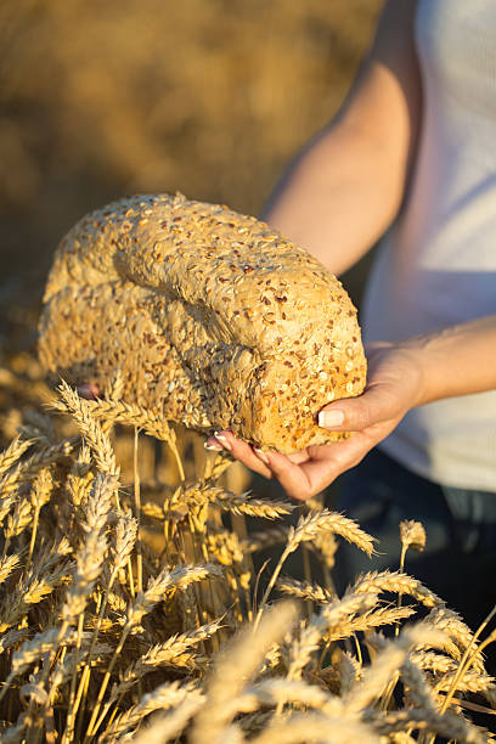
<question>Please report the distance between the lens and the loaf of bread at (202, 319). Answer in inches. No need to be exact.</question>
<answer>24 in</answer>
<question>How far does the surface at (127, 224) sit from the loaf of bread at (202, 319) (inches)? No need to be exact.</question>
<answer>3 in</answer>
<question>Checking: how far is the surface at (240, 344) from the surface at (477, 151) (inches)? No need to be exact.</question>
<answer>10 in</answer>
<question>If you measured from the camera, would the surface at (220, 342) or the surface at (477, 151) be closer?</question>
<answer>the surface at (220, 342)</answer>
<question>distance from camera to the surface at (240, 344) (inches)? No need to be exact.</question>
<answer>24 in</answer>
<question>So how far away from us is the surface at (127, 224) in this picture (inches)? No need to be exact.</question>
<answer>25 in</answer>
